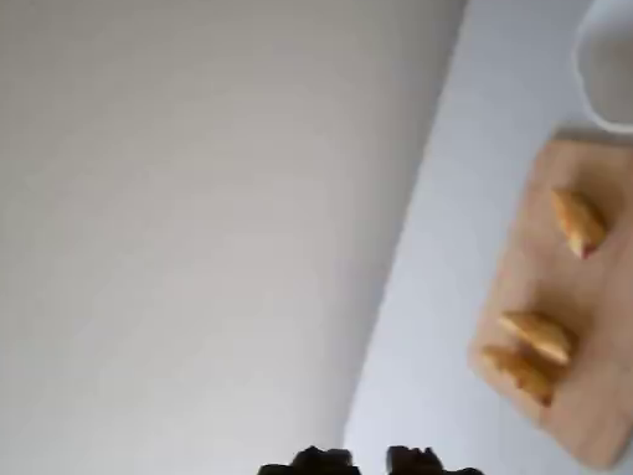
### Tell me: the spot at (607, 252) or the spot at (272, 177), which is nearer the camera? Tell me briefly.
The nearer one is the spot at (607, 252).

### How far does the wall near (164, 210) lie from the point of view of this shot in cm? Tell me briefly.
I'd say 46.5 centimeters.

### quick q: the spot at (288, 445) under 30 centimeters from the cam? Answer yes or no.
no

### Distance of the wall near (164, 210) relative to the spot at (262, 349) in cm? Tell me briefly.
Close to 21.6 centimeters.

### Distance to the spot at (92, 199) exceeds distance to the spot at (514, 357) by how much in cm? Tell me briefly.
6.5 centimeters.

### distance the spot at (288, 445) and the spot at (92, 199)
Use cm. Tell me briefly.
42.1 centimeters

### Distance from camera to the spot at (262, 349): does it exceed 74 centimeters? Answer yes or no.
no

### Not the pixel distance, the real one: how far is the spot at (607, 252) from the spot at (272, 402) in cm? Tell me briefly.
Looks like 41.8 centimeters.

